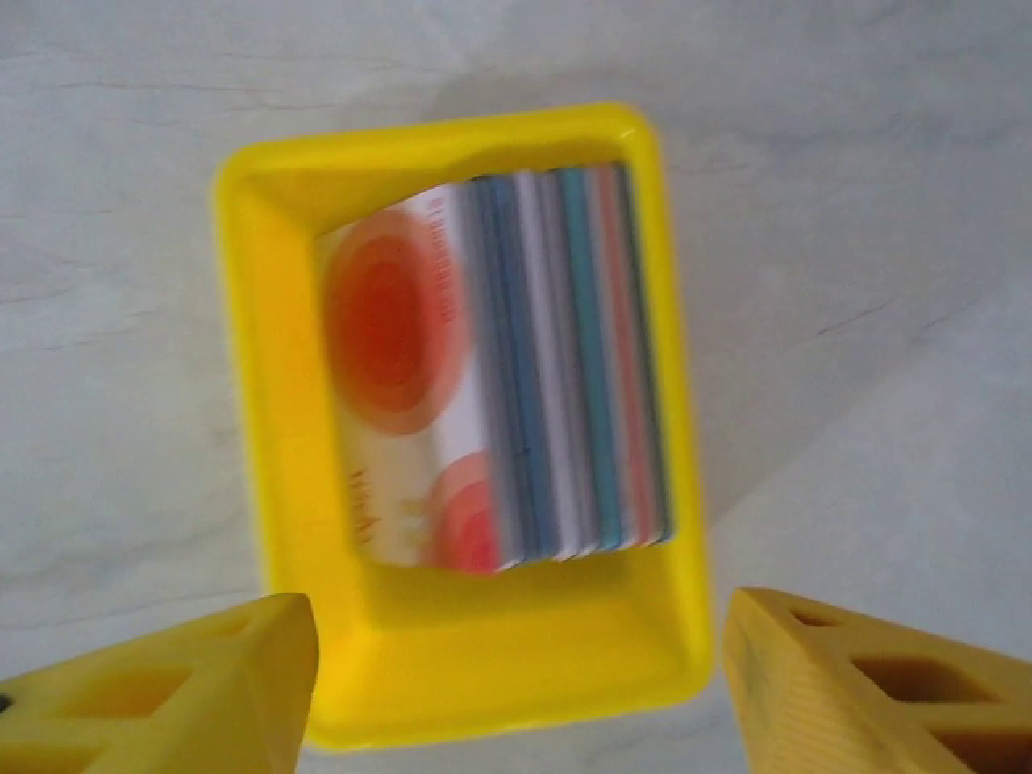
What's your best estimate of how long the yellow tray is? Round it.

13 cm

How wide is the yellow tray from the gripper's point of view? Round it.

9 cm

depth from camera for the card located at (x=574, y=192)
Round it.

14 cm

